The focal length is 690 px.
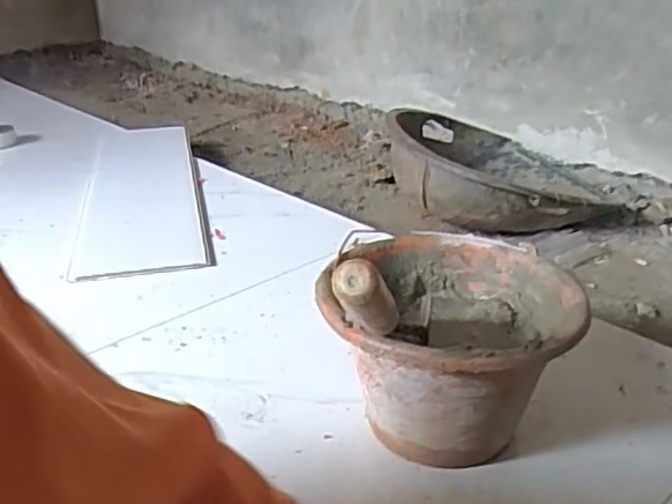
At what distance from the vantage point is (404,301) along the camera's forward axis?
2.651 feet

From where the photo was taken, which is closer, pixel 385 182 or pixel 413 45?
pixel 385 182

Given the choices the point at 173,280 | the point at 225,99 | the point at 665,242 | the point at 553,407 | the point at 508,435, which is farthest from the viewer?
the point at 225,99

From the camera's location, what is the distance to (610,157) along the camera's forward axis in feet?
5.189

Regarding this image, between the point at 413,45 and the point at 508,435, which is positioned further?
the point at 413,45

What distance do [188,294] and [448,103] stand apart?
1.088 meters

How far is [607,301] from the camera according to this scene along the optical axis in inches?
44.37

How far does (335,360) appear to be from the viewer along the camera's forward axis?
0.888 m

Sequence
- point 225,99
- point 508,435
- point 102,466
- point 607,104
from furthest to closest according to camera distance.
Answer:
point 225,99 > point 607,104 > point 508,435 > point 102,466

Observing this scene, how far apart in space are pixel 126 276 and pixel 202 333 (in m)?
0.247

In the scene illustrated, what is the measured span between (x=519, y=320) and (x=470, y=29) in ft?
4.023

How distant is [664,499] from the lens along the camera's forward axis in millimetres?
656

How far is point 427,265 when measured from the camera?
820 mm

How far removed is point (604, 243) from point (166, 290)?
82.0 centimetres

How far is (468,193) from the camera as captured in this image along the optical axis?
1.236m

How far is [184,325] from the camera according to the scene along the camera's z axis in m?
0.964

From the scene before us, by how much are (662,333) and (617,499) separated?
0.469 m

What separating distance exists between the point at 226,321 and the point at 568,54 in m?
1.076

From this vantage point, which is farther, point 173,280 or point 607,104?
point 607,104

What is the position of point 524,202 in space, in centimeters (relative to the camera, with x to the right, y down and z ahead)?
(33.5, -8.7, 122.3)

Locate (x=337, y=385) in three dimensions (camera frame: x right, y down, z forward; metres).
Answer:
(0.002, 0.162, 0.834)

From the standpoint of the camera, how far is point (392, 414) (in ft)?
2.237

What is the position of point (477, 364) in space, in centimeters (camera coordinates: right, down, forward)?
(11.9, 9.5, 57.9)
